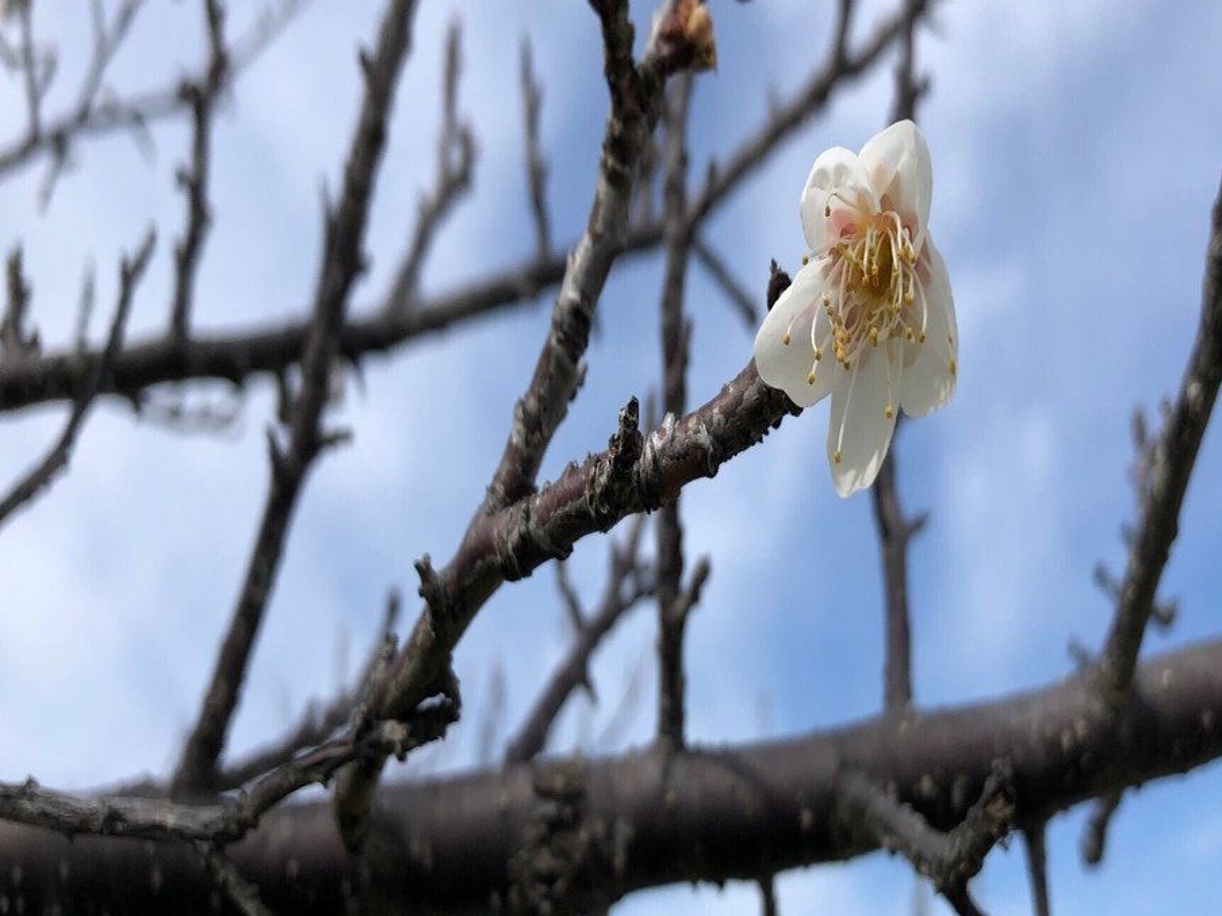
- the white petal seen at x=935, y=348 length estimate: 1.4 cm.
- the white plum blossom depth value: 15.5 cm.
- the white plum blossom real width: 1.3 cm.
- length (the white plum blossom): 2.7 cm.
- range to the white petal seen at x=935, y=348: 15.9 cm.
